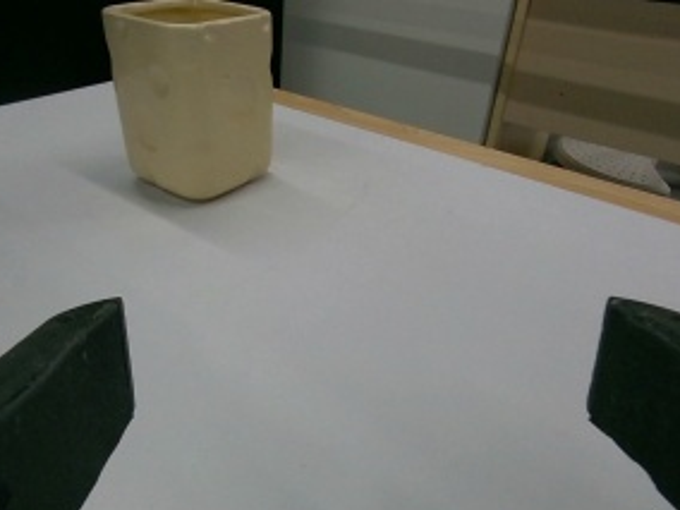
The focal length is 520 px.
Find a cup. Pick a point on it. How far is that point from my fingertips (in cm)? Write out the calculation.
Where the fingertips would meet: at (356, 317), depth ≈ 11.2 cm
Cup: at (187, 46), depth ≈ 28.1 cm
Forward = object depth - fingertip depth = 28.1 - 11.2 = 16.9 cm
Right of the fingertips ≈ -7.8 cm
Down from the fingertips ≈ -13.7 cm
Straight-line distance = sqrt(forward^2 + right^2 + down^2) = sqrt(16.9^2 + (-7.8)^2 + (-13.7)^2) = 23.1 cm
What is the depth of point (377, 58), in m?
1.526
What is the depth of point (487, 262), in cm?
29.9
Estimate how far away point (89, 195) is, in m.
0.349
